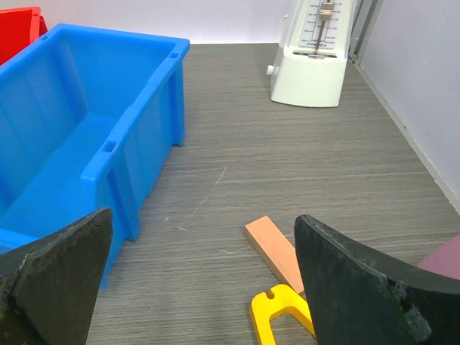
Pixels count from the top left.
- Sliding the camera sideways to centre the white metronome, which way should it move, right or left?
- right
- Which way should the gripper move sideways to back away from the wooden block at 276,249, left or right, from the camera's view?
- left
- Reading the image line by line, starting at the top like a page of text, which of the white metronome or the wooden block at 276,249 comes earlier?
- the white metronome
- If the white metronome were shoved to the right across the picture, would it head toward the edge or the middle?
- the edge
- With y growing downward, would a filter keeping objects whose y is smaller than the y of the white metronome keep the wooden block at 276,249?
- no
